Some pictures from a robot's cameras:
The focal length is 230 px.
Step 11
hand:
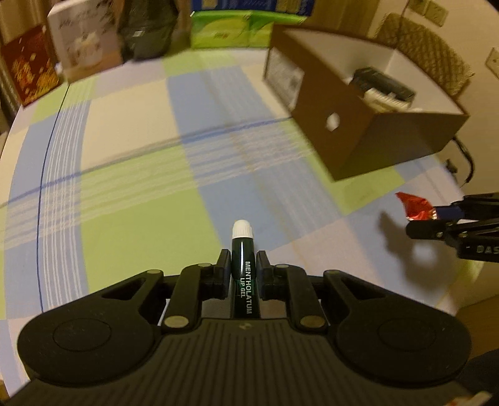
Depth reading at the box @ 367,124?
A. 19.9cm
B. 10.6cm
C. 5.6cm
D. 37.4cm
A. 19.9cm
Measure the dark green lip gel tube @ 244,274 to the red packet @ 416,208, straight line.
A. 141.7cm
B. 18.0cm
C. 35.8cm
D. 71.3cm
B. 18.0cm
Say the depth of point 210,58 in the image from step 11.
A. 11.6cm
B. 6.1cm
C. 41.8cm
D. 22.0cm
C. 41.8cm
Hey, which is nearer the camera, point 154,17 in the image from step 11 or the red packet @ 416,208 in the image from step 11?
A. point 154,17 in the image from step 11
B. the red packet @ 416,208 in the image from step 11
B. the red packet @ 416,208 in the image from step 11
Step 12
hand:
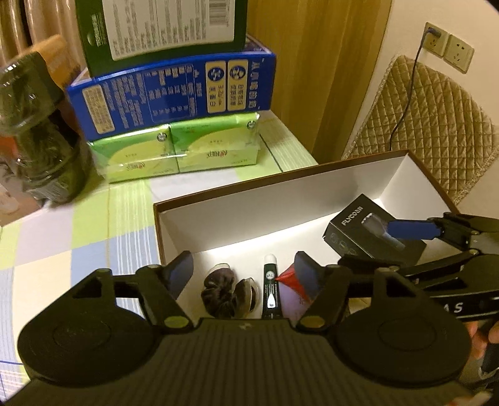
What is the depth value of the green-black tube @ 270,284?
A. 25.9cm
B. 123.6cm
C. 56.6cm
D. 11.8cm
A. 25.9cm
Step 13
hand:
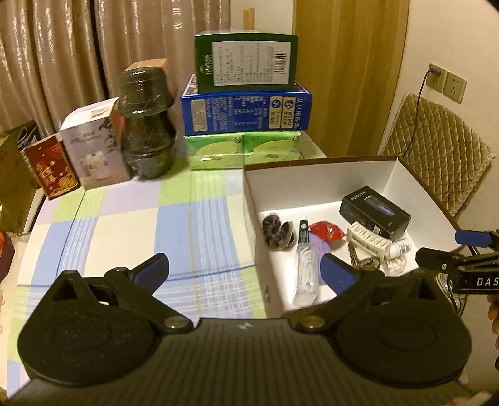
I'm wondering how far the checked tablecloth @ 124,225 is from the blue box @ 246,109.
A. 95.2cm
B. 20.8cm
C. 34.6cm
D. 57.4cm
C. 34.6cm
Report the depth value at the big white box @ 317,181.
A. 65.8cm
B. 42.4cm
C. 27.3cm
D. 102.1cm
B. 42.4cm
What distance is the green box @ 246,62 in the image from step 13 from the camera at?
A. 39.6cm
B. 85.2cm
A. 39.6cm
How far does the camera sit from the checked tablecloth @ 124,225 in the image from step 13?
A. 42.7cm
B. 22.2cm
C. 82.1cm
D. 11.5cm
A. 42.7cm
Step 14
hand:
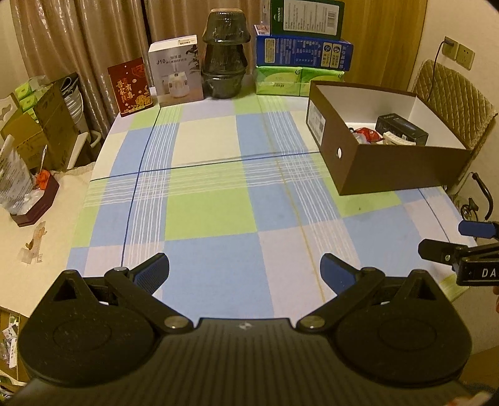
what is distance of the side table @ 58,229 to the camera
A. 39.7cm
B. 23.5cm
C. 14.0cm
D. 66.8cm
D. 66.8cm
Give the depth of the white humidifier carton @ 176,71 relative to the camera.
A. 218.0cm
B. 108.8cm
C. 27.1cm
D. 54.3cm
D. 54.3cm
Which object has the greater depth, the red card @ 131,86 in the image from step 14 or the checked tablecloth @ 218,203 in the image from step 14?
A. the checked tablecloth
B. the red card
B. the red card
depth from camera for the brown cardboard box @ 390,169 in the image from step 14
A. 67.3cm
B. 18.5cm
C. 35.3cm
C. 35.3cm
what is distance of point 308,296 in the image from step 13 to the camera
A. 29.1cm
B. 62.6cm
A. 29.1cm
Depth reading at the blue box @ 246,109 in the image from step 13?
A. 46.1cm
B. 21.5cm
A. 46.1cm
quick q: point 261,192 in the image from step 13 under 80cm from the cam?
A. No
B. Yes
B. Yes
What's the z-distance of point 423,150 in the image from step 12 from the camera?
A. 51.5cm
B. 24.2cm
A. 51.5cm
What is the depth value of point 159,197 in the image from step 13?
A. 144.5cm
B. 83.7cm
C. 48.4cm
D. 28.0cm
C. 48.4cm
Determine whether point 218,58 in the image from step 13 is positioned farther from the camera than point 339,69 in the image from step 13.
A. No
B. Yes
A. No
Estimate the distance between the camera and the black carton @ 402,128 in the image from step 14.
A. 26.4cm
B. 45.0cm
B. 45.0cm
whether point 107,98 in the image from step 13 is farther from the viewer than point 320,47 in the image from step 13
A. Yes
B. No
A. Yes
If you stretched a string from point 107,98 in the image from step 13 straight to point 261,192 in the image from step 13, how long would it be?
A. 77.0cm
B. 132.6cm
B. 132.6cm
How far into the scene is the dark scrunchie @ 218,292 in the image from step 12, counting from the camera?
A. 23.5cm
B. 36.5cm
A. 23.5cm
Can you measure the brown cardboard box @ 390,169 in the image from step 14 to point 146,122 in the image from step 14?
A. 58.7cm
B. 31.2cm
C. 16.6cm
A. 58.7cm
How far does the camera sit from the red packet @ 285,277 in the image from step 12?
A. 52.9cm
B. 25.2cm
B. 25.2cm
